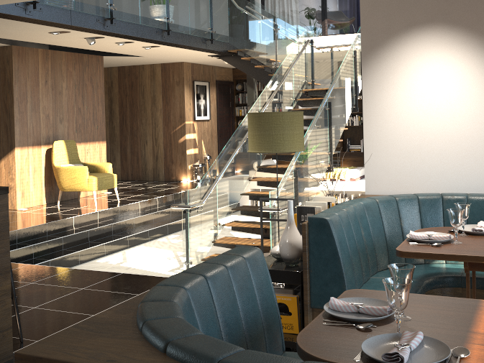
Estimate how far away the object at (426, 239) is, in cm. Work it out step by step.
Edges: (406, 237), (451, 239)
Physical size ≈ 26.3 cm
Apparent size = √((451 − 406)² + (239 − 237)²) = 45 px
Focal length ≈ 640 px
Distance from the camera = focal length × physical size ÷ apparent size = 640 × 26.3 ÷ 45 = 374.0 cm
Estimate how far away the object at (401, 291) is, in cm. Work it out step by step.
Edges: (407, 263), (402, 320)
Physical size ≈ 20.9 cm
Apparent size = √((407 − 402)² + (320 − 263)²) = 57 px
Distance from the camera = focal length × physical size ÷ apparent size = 640 × 20.9 ÷ 57 = 234.7 cm
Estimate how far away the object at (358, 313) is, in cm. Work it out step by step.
Edges: (324, 310), (392, 310)
Physical size ≈ 25.4 cm
Apparent size = 392 − 324 = 68 px
Distance from the camera = focal length × physical size ÷ apparent size = 640 × 25.4 ÷ 68 = 239.1 cm
